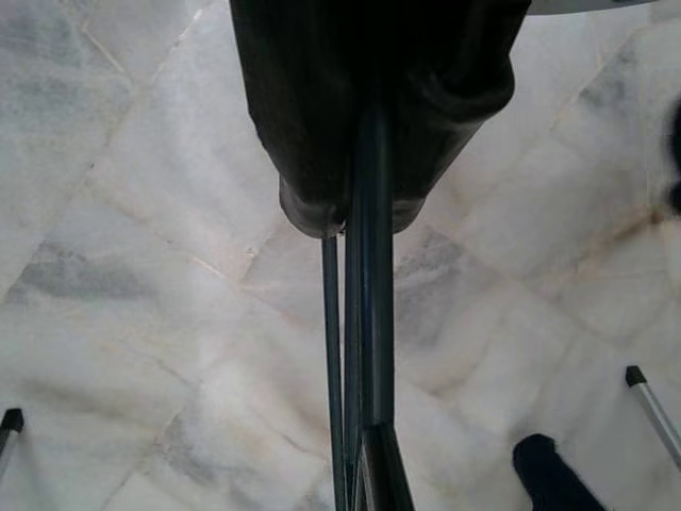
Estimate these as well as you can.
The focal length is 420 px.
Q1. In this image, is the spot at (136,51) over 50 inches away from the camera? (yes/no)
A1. no

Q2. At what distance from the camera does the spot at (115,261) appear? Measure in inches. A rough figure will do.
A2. 26

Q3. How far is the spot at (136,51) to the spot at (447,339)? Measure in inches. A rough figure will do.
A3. 26

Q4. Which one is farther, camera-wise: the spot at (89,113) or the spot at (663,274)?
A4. spot at (663,274)

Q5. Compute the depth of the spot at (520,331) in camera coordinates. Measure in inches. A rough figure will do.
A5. 29

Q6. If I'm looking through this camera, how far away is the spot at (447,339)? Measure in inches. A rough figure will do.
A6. 29

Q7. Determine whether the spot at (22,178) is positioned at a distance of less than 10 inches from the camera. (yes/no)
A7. no

